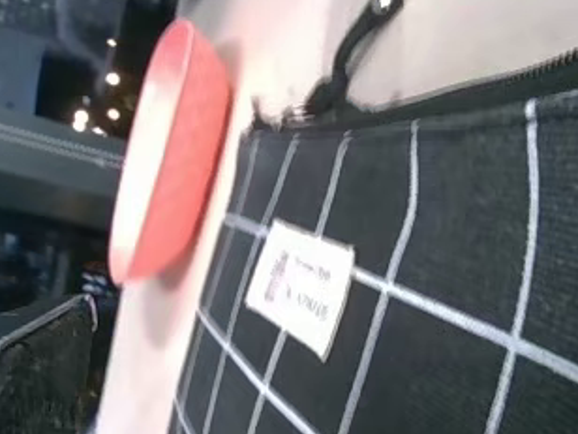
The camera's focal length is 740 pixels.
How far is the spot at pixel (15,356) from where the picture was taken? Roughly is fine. Somewhere near 7 cm.
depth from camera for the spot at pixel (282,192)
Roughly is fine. The depth is 20 cm.
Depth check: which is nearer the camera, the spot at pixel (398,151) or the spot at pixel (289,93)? The spot at pixel (398,151).
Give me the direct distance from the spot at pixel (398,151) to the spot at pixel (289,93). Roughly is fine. Looks like 15 cm.
